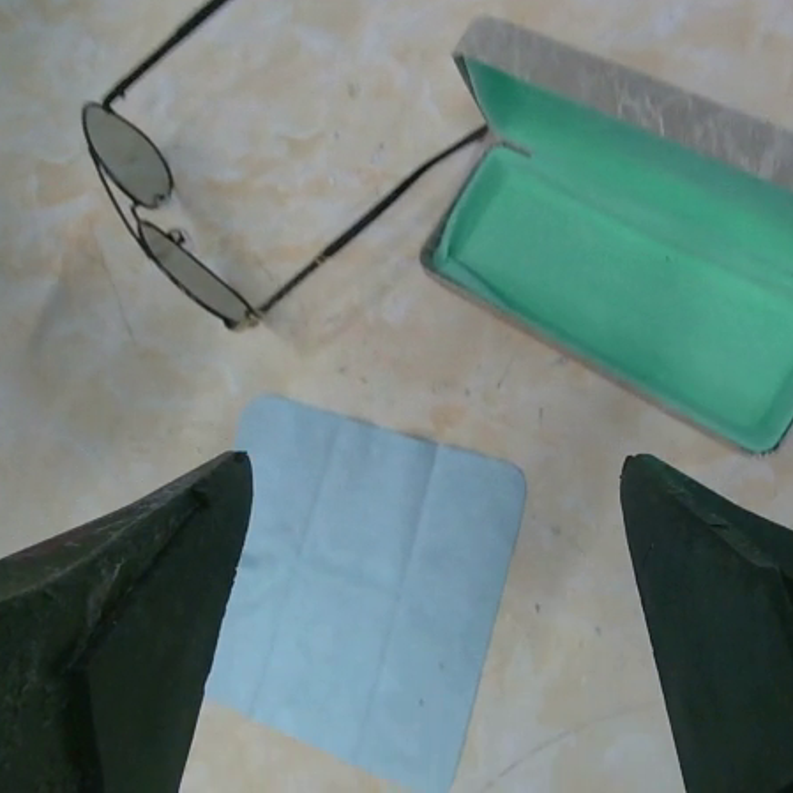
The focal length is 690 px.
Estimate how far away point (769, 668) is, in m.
0.084
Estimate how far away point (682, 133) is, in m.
0.205
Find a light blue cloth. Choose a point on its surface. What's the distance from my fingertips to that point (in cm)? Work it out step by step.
Where the fingertips would meet: at (436, 469), depth ≈ 14.9 cm
Light blue cloth: at (357, 626), depth ≈ 29.1 cm
Forward = object depth − fingertip depth = 29.1 − 14.9 = 14.2 cm
Right of the fingertips ≈ -3.7 cm
Down from the fingertips ≈ 8.6 cm
Distance = √(forward² + right² + down²) = √(14.2² + (-3.7)² + 8.6²) = 17.0 cm
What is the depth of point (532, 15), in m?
0.318
